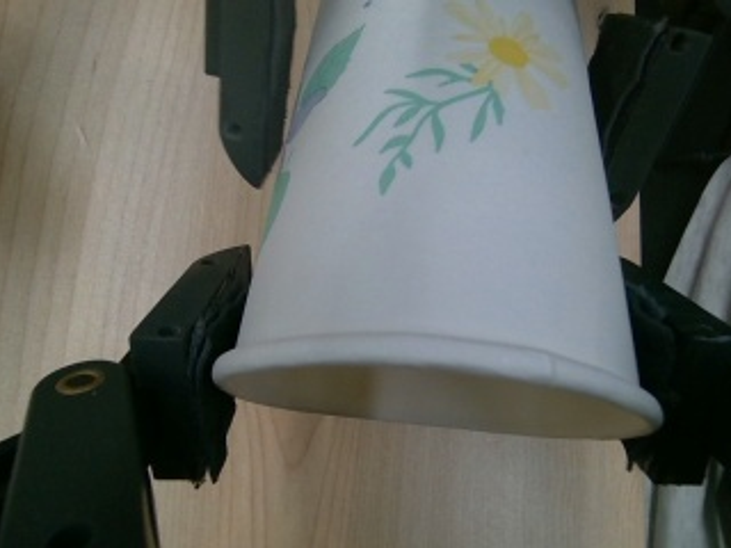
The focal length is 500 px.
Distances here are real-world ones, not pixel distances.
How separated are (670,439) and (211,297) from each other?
74 millimetres

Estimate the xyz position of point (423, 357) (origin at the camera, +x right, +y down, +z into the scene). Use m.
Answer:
(0.006, 0.009, 0.054)

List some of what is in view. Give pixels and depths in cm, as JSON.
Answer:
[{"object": "cup", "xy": [444, 229], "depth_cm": 6.2}]

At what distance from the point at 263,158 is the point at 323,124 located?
3.1 centimetres

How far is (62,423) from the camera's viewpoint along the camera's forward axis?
61 mm

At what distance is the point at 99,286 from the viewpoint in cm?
15.6

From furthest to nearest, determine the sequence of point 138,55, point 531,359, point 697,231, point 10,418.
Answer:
point 697,231 → point 138,55 → point 10,418 → point 531,359

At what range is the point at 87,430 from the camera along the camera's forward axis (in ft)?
0.197

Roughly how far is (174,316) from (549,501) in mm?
149

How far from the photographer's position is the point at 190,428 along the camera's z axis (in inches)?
2.93

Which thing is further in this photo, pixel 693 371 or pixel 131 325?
pixel 131 325

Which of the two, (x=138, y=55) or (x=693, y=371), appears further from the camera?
(x=138, y=55)

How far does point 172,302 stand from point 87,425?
0.079 ft

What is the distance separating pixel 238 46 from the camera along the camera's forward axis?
0.091m

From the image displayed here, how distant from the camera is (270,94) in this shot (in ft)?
0.317

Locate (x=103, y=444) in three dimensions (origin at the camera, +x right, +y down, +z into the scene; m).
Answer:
(-0.031, 0.020, 0.058)

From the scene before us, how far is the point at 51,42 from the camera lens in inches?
6.54

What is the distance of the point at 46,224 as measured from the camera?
0.157 meters
